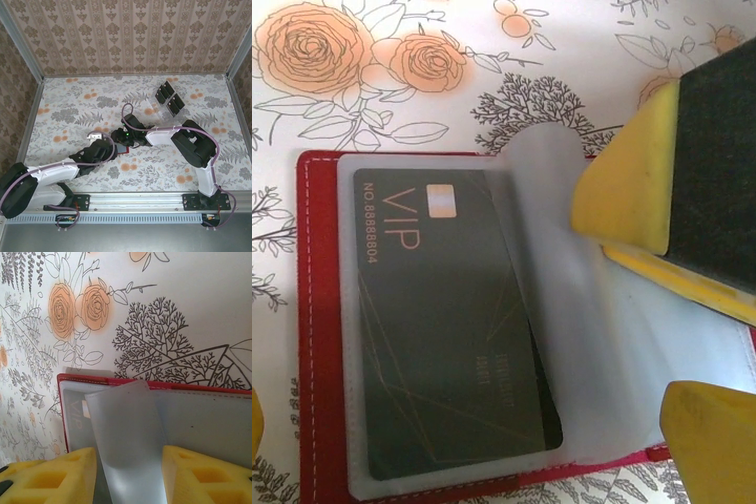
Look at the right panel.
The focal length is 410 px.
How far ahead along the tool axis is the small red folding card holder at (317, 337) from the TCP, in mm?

23 millimeters more.

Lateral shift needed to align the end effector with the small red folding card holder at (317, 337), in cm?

4.0 centimeters to the left, approximately.

